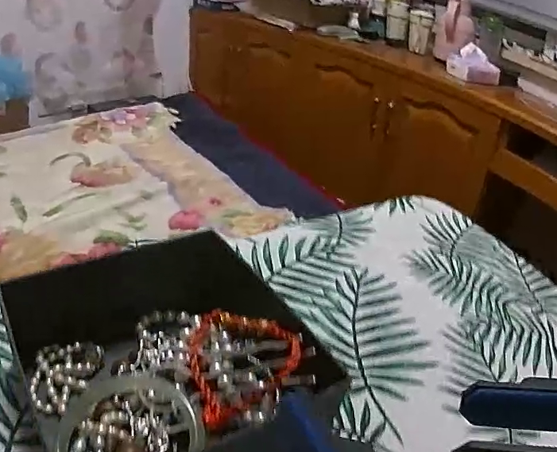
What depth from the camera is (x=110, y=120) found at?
1.309 m

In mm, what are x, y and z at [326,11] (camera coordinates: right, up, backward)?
(216, 768, -1658)

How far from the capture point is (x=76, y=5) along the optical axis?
177.4cm

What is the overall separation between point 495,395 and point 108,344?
0.207 metres

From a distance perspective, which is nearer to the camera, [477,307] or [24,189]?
[477,307]

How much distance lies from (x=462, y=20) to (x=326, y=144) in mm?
672

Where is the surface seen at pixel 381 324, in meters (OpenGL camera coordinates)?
(0.072, -0.064, -0.324)

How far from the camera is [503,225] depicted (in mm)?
1518

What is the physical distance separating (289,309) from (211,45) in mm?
2066

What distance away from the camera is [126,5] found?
1897 millimetres

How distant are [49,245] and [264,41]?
53.11 inches

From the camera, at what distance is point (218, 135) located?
1299mm

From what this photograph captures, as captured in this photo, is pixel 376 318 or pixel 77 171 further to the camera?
pixel 77 171

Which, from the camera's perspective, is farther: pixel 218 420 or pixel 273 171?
pixel 273 171

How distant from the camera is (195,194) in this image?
1030 mm

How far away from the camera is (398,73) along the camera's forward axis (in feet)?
4.687

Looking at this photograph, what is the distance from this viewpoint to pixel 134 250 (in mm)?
253

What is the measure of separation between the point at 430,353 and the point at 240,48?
1860 mm

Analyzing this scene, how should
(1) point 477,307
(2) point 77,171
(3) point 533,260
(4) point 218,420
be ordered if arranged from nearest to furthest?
(4) point 218,420, (1) point 477,307, (2) point 77,171, (3) point 533,260

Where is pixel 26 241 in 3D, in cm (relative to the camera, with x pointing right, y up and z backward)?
(-44.3, -2.4, -78.3)

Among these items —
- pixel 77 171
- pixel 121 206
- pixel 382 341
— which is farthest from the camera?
pixel 77 171

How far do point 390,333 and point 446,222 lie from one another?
18.6 centimetres

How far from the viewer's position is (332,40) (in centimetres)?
161.8
